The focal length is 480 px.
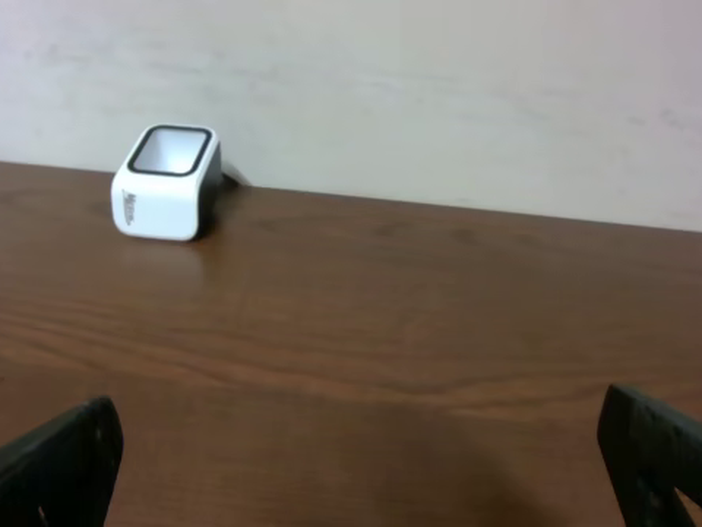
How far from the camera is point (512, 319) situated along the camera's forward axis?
16.00 inches

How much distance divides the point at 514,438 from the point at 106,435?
0.882 feet

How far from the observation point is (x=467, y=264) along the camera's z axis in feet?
1.58

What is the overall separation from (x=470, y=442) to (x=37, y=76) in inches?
24.46

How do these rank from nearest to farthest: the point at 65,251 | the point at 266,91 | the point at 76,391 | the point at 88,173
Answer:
the point at 76,391 → the point at 65,251 → the point at 266,91 → the point at 88,173

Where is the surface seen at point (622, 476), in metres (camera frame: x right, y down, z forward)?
(0.051, 0.040, 0.088)

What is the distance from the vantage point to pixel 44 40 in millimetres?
540

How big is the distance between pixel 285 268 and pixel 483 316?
185mm

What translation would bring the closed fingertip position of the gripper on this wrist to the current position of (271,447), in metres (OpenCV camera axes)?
(-0.047, 0.075, 0.187)

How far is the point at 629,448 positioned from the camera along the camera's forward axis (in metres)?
0.09

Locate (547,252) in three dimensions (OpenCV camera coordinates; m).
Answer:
(0.214, -0.012, 0.515)

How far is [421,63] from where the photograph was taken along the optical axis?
0.51 metres

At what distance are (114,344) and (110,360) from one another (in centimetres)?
1.6

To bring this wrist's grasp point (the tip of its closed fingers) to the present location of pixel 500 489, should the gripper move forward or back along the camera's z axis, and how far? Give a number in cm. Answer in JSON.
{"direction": "forward", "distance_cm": 17.3}

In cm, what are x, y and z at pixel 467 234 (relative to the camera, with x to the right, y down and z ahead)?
(13.1, -3.2, 53.6)

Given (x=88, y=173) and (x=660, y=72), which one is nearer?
(x=660, y=72)

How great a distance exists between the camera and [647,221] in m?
0.58

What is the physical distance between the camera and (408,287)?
0.44 meters

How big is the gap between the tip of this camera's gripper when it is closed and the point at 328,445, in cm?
20.5

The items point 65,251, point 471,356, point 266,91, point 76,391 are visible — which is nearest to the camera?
point 76,391

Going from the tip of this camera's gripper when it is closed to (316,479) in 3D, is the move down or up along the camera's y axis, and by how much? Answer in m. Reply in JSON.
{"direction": "down", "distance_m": 0.087}

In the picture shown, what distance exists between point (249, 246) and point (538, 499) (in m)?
0.33

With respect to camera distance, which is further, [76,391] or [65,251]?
[65,251]

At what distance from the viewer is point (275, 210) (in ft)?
1.83

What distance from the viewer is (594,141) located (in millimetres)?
539

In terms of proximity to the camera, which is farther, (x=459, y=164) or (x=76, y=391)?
(x=459, y=164)

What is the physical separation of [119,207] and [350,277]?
0.23 meters
